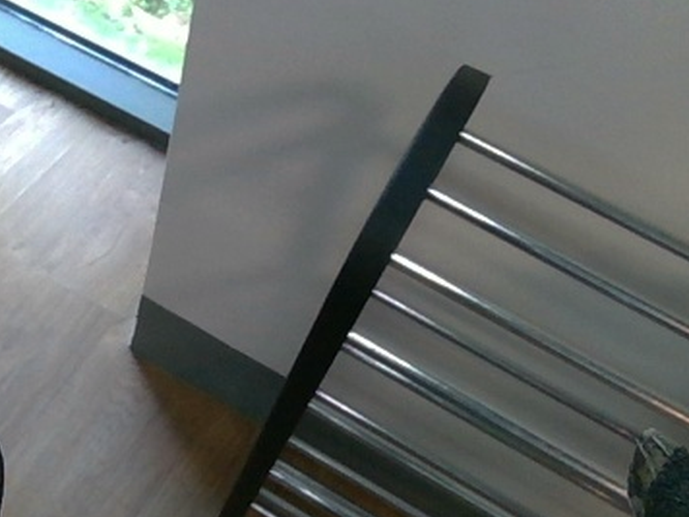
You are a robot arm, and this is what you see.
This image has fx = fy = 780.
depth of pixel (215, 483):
30.4 inches
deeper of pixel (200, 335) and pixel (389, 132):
pixel (200, 335)
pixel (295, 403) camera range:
16.3 inches
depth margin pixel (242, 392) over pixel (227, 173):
7.2 inches
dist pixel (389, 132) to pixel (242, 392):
14.9 inches
